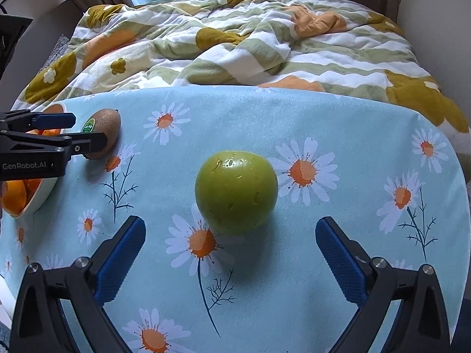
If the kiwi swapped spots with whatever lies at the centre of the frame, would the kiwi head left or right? Right
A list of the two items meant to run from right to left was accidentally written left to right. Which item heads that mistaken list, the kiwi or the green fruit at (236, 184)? The kiwi
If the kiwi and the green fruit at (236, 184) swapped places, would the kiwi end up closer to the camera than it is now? Yes
